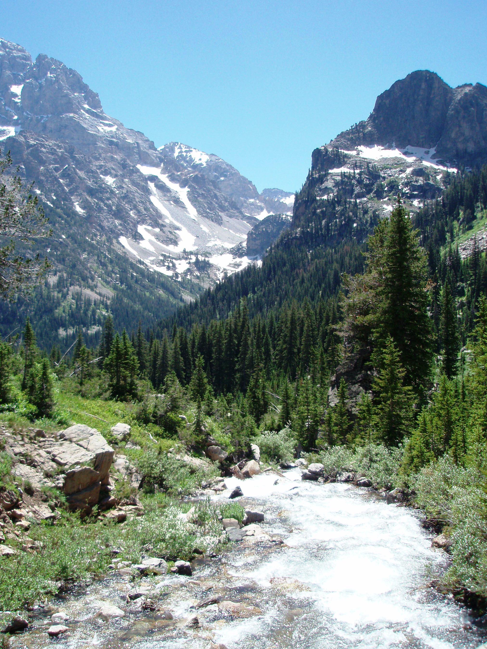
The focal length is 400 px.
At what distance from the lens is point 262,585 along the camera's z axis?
9.67m

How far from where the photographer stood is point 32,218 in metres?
21.8

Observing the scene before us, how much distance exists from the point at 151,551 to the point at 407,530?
766 centimetres

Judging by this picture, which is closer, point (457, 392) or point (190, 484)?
point (190, 484)

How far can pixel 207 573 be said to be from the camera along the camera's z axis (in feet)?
34.5

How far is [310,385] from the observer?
5239cm

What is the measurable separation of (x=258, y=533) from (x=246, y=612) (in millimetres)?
5248

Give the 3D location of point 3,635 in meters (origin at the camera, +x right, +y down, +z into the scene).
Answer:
(-4.14, 5.36, 6.85)

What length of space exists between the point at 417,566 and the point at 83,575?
8.11 m

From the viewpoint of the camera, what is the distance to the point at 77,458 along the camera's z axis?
1353cm

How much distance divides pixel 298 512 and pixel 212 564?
216 inches

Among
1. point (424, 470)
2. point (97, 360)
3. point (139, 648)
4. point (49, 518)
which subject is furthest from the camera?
point (97, 360)

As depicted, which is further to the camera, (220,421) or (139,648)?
(220,421)

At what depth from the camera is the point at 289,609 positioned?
8.52 m

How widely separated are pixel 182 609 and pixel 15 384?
1332cm

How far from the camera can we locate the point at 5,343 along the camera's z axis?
21880mm

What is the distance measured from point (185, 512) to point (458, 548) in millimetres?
9821

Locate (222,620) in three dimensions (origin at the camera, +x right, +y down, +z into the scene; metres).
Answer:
(-0.44, 5.94, 8.11)

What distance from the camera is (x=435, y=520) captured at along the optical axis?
40.3ft

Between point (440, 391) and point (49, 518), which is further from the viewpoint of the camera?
point (440, 391)

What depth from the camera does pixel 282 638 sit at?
752 cm

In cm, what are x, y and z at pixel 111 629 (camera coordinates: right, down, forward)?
(-254, 586, 771)

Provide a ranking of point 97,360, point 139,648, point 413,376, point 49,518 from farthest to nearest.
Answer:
1. point 97,360
2. point 413,376
3. point 49,518
4. point 139,648
